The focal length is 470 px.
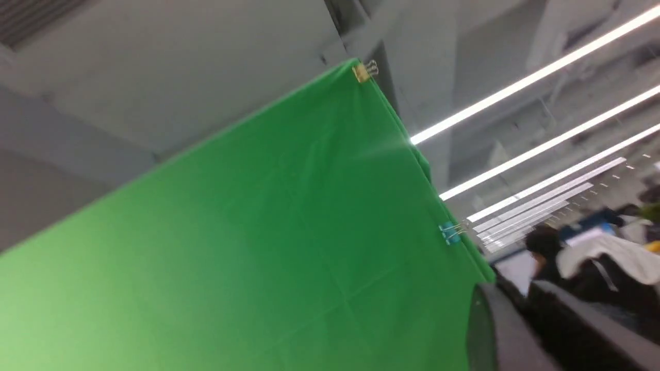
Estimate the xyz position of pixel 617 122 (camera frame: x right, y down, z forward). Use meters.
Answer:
(2.942, -0.758, 4.967)

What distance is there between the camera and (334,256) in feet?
2.245

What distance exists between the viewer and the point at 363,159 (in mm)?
702

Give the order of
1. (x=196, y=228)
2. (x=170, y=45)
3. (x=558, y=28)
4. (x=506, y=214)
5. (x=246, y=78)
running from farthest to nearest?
(x=506, y=214) > (x=558, y=28) > (x=246, y=78) > (x=170, y=45) > (x=196, y=228)

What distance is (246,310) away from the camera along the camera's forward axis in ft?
2.280

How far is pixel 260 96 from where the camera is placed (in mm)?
2651

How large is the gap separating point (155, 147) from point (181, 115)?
326mm

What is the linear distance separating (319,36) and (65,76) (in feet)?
3.820

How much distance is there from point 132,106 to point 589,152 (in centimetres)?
464.0

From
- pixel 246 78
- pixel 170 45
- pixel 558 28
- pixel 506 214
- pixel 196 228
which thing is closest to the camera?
pixel 196 228

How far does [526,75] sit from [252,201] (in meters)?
3.661

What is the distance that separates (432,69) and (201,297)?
106.17 inches

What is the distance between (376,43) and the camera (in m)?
2.601

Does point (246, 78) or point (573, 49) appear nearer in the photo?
point (246, 78)

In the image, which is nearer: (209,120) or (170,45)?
(170,45)

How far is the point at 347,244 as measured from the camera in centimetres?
68.4

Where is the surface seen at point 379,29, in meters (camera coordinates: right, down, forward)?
(0.211, -0.878, 2.493)

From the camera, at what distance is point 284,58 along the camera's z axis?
2424 millimetres

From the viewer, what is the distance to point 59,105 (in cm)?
216.9

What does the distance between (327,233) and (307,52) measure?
1.924 m

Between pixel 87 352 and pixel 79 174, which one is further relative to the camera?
pixel 79 174

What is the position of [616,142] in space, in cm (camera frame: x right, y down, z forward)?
(291.6, -54.3, 494.2)

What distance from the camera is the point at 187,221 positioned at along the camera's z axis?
2.370 feet
